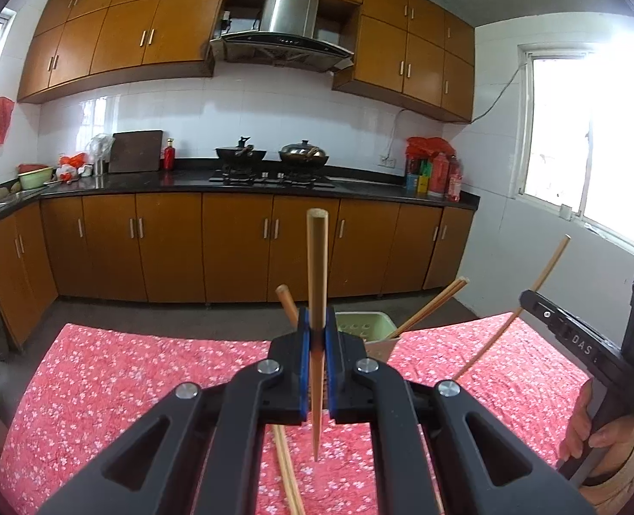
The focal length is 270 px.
Query: Distance of point <168, 97> from the lens, in feet? Leave out the unit.
Result: 4.6
Query: Can you tell how much farther the camera is from point <356, 161> than from point <118, 307>, in feet? Leave out the unit.
Result: 2.1
Query: Compute the depth of point <281, 257> in camera coordinates. Measure in feet. Leave out the unit.
Result: 5.0
Query: Report the depth value at point <224, 70>. Measure in feet. Leave out the unit.
Result: 4.7
